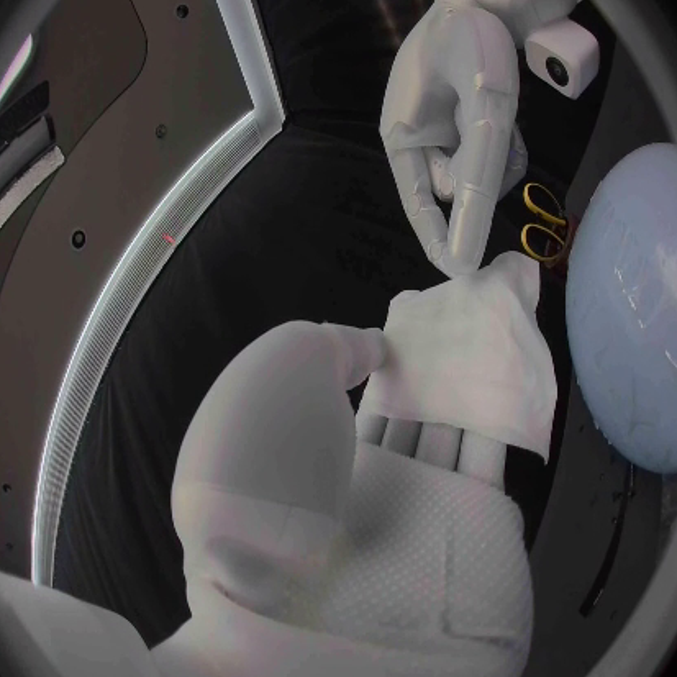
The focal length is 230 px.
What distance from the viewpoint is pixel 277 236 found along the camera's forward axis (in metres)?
0.899

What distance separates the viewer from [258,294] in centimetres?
81.7

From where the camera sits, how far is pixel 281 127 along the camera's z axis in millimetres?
1240

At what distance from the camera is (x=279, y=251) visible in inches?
34.23

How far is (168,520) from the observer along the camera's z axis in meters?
0.564

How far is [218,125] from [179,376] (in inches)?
43.32

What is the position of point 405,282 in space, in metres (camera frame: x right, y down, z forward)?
(0.230, -0.152, 0.738)

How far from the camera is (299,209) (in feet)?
3.066

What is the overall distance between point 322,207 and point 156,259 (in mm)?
913

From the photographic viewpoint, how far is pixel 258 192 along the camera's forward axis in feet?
3.373

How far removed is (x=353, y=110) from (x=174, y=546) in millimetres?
1836

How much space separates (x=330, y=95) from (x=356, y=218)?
767 millimetres

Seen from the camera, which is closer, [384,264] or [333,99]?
[384,264]

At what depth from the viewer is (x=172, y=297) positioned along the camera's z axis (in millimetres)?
891

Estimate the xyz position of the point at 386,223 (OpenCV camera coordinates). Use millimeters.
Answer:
(190, -364, 833)

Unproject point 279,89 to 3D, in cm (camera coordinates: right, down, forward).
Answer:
(-37.1, -130.6, 108.3)

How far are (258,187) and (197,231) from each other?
382 millimetres

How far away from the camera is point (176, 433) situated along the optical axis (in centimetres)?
67.8

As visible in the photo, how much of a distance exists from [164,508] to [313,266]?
36.93 inches

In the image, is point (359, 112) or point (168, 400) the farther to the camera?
point (359, 112)
